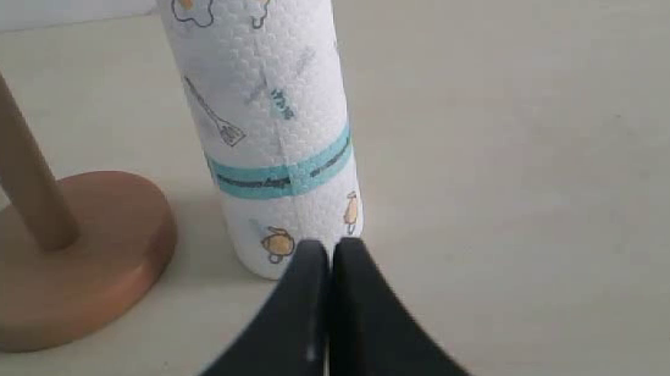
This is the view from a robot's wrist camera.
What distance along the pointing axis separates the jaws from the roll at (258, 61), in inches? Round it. 6 in
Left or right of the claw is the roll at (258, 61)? left
